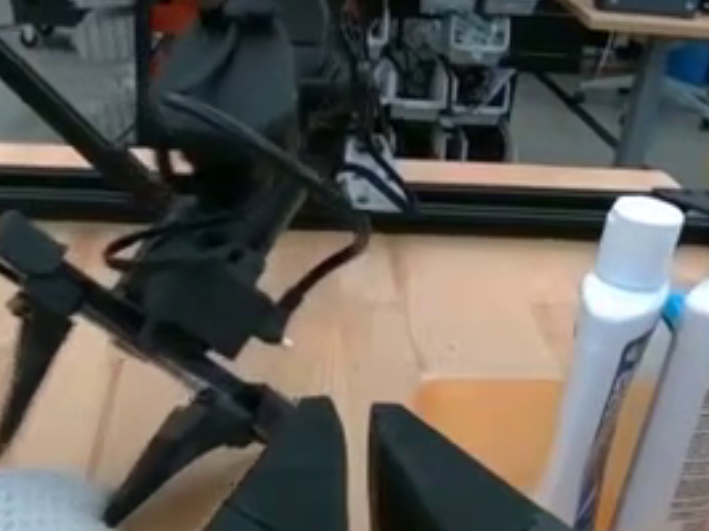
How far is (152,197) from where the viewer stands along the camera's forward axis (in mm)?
705

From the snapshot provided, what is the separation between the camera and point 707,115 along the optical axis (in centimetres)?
388.3

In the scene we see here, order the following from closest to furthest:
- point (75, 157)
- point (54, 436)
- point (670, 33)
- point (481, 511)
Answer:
point (481, 511)
point (54, 436)
point (75, 157)
point (670, 33)

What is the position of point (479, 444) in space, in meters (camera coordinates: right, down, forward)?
(0.060, 0.089, 0.431)

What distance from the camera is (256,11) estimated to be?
365mm

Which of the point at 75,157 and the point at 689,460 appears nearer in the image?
the point at 689,460

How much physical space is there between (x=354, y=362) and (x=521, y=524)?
1.580ft

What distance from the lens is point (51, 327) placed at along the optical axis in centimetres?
37.4

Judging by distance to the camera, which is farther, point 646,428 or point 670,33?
point 670,33

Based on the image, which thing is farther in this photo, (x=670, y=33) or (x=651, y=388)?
(x=670, y=33)

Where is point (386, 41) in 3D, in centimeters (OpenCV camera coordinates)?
(7.5, -58.4, 227.0)

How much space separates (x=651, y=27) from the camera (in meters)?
2.171

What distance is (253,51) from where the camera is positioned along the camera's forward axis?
36.4 centimetres

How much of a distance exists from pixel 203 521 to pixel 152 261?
0.130 meters

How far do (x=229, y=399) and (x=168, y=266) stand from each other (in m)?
0.071

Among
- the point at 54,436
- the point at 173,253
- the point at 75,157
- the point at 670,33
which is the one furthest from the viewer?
the point at 670,33

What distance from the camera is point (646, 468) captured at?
14.53 inches

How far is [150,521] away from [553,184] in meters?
0.554

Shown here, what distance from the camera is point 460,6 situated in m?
2.159

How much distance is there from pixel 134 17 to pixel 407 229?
7.086ft

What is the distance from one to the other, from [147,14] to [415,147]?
0.949 m

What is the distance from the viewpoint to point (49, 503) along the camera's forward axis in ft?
1.246

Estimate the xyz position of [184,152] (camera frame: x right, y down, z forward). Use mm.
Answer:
(-75, -49, 370)
